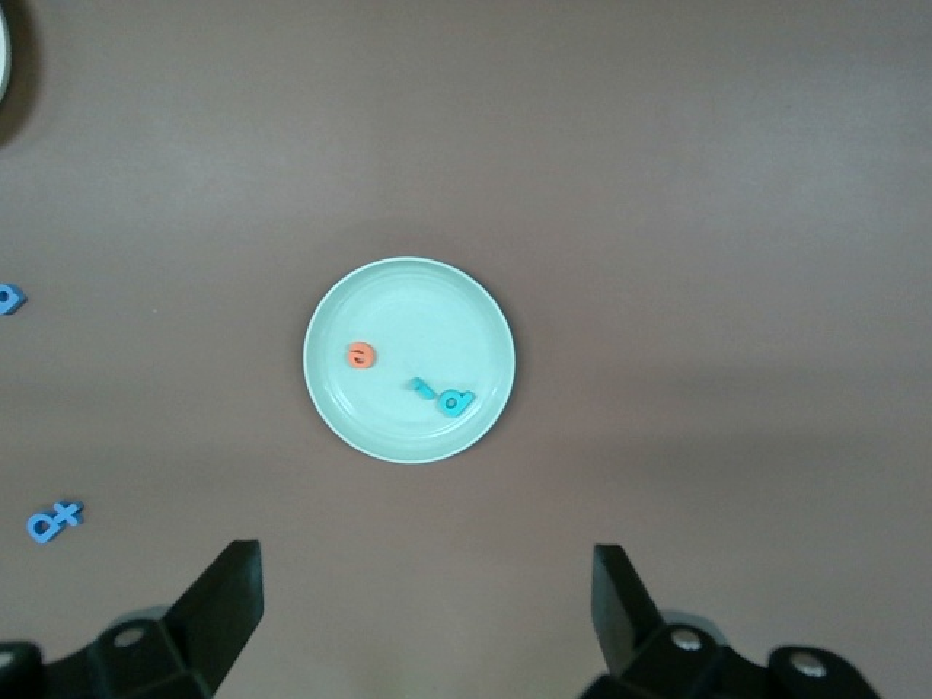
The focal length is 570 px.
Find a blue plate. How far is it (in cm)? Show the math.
Pixel: (434, 389)
Edges: (305, 360), (514, 360)
Size in the image = 514 − 305 = 209 px
Actual size ≈ 19.9 cm
Distance from the camera = focal length × actual size ÷ size in the image = 570 × 19.9 ÷ 209 = 54.3 cm
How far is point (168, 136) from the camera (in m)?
0.520
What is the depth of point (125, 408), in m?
0.571
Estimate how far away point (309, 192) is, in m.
0.527
